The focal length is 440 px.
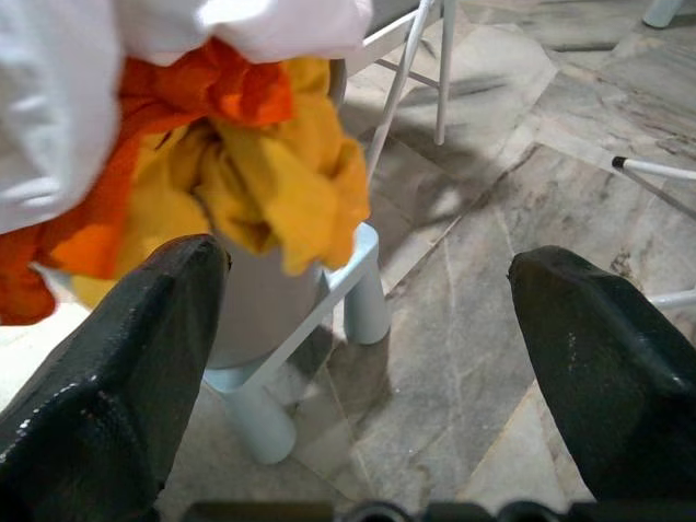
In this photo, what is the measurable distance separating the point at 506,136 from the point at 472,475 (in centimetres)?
82.1

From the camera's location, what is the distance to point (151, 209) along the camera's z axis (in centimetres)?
22.1

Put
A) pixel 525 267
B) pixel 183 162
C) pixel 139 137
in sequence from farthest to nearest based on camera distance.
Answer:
pixel 183 162 > pixel 139 137 > pixel 525 267

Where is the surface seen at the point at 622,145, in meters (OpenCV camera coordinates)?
(0.693, -0.293, 1.118)

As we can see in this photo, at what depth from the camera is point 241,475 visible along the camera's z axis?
27.68 inches

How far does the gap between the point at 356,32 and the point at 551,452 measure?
721mm

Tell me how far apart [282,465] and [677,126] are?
1.258m

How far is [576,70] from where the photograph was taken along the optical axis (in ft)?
4.229

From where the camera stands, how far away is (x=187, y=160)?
236 mm

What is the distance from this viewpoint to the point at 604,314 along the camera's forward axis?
0.069 m

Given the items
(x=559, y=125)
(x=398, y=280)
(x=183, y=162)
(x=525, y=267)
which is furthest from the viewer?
(x=559, y=125)

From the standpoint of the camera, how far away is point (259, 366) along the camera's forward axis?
51.4cm

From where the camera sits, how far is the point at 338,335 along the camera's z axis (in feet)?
2.721

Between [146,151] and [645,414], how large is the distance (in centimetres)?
21.9

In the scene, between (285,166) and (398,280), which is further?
(398,280)

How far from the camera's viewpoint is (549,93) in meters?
1.235

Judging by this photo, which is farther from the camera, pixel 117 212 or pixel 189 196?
pixel 189 196

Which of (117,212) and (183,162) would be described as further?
(183,162)

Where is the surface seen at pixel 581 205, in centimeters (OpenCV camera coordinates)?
(53.3, -12.7, 101.2)

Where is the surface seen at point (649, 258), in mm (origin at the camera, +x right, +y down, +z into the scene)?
(631, -4, 927)

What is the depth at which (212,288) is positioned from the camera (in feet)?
0.298

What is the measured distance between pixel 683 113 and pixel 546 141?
1.315ft

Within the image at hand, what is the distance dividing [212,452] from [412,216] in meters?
0.610
